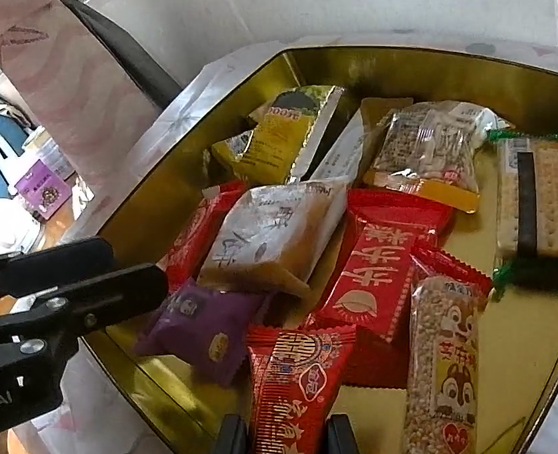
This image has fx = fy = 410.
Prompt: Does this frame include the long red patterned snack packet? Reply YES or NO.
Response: YES

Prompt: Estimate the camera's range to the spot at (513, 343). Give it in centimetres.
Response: approximately 15.1cm

